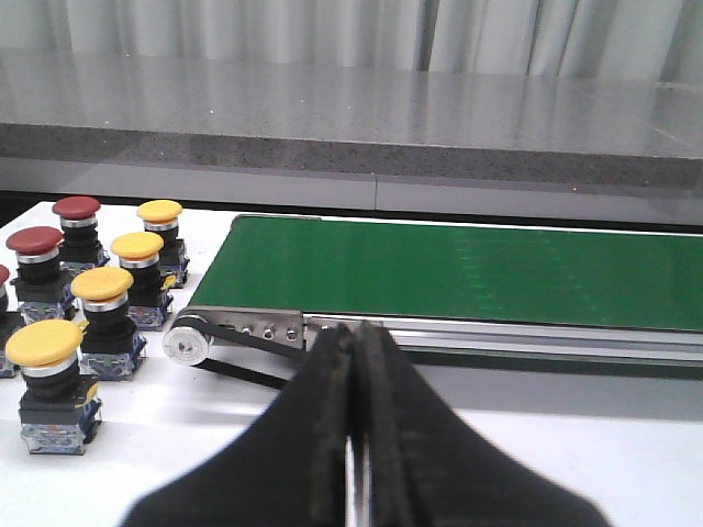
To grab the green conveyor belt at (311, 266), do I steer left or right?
Aligning the TCP with the green conveyor belt at (311, 266) requires a shift to the left.

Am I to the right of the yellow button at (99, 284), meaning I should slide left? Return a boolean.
True

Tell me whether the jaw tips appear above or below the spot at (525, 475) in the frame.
In the frame, the jaw tips are above the spot at (525, 475).

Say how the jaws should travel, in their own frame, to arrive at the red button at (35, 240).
In the gripper's own frame, the offset from the fingertips to the red button at (35, 240) is 23.5 cm to the left, 7.3 cm down and 29.3 cm forward.

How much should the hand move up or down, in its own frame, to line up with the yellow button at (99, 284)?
The up/down move of the end effector in its own frame that lines it up with the yellow button at (99, 284) is 8.2 cm down.

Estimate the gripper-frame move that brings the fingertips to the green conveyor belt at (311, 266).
In the end effector's own frame, reaching the green conveyor belt at (311, 266) takes a move of 2.7 cm to the left, 8.9 cm down and 28.0 cm forward.

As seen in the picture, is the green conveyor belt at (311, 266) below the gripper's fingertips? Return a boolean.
False.

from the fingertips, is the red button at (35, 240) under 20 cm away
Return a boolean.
False

